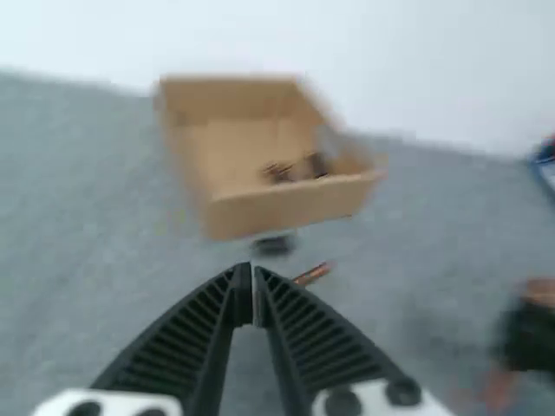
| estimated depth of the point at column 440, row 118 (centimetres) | 58.8 |
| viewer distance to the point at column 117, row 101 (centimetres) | 47.3 |
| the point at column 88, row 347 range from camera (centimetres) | 27.7 |
